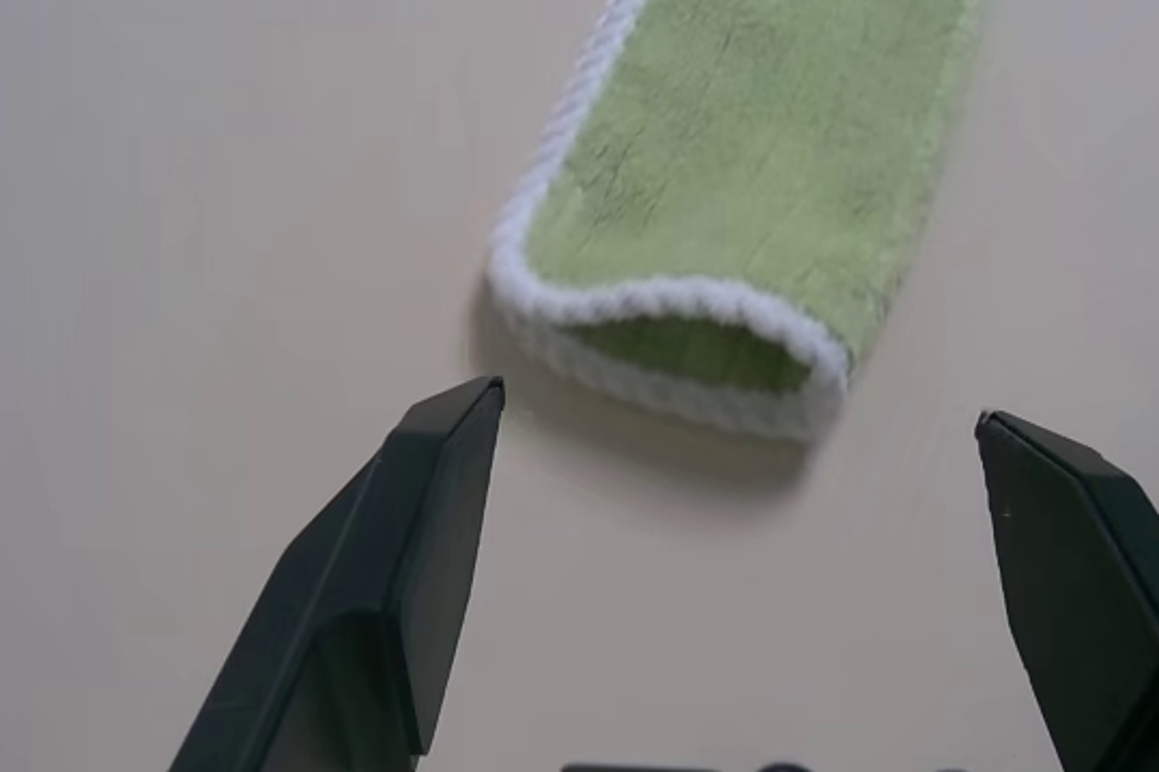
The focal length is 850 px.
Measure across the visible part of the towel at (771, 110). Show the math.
Real span ≈ 10.4 cm
Opposite edges: (596, 27), (932, 187)
Apparent span = √((932 − 596)² + (187 − 27)²) = 372 px
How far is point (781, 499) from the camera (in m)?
0.202
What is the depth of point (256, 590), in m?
0.191
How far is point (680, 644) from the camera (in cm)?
18.8
